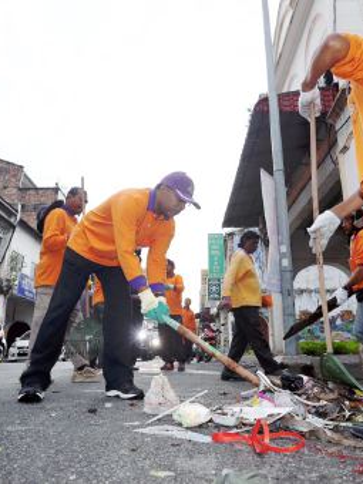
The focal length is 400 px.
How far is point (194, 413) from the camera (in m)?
1.976
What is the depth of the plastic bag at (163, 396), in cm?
244.1
